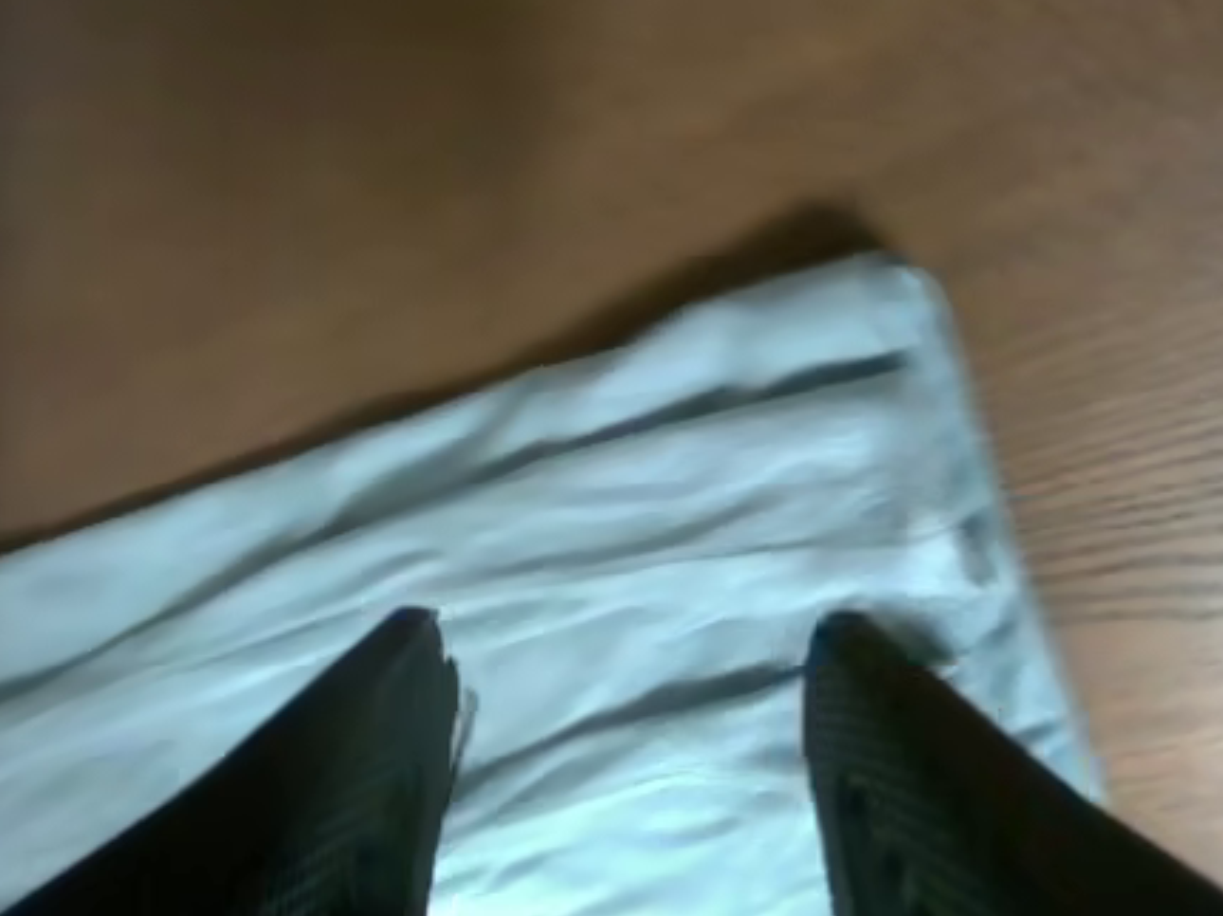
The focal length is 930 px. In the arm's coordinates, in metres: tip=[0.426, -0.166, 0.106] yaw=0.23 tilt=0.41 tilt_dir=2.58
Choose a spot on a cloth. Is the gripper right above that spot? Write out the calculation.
Cloth: pixel (721, 482)
Where the gripper would land: (777, 541)
Offset right in the image ≈ -0.013 m
Offset up in the image ≈ 0.012 m
Image right, in the arm's axes = (cos(yaw), sin(yaw)) = (cos(0.23), sin(0.23)) = (0.974, 0.228)
Image up, in the arm's axes = (-sin(yaw), cos(yaw)) = (-0.228, 0.974)
Move = offset right × image right + offset up × image up = -0.013 × (0.974, 0.228) + 0.012 × (-0.228, 0.974) = (-0.015, 0.009) m
Goal = tip + move = (0.426, -0.166) + (-0.015, 0.009) = (0.411, -0.157) m
Length of the move = √((-0.015)² + 0.009²) = 0.017 m
Lined up (within 0.02 m)? 0.017 < 0.02, so yes
